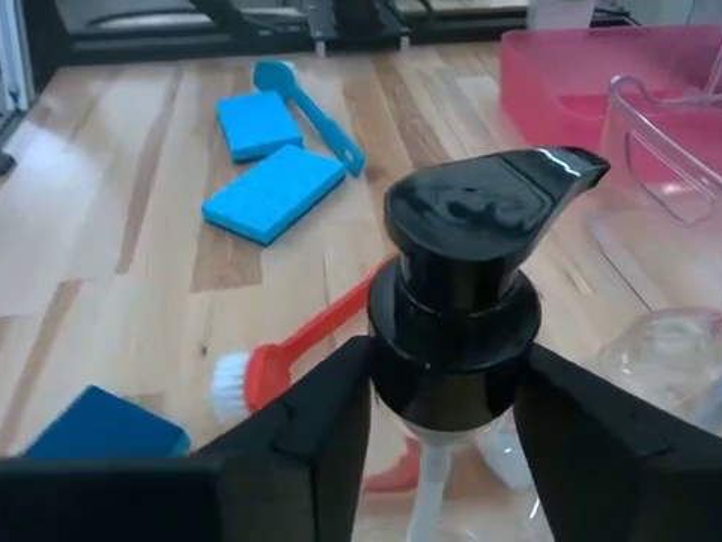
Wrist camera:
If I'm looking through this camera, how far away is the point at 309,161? 39.1 cm
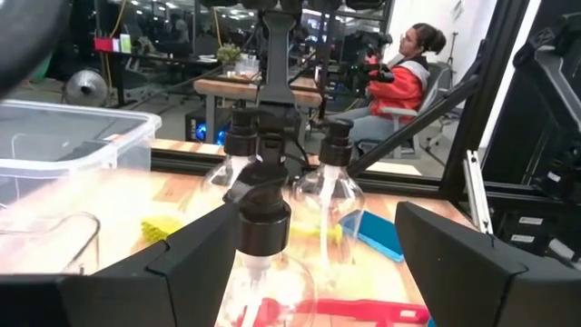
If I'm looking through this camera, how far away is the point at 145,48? 366.2 cm
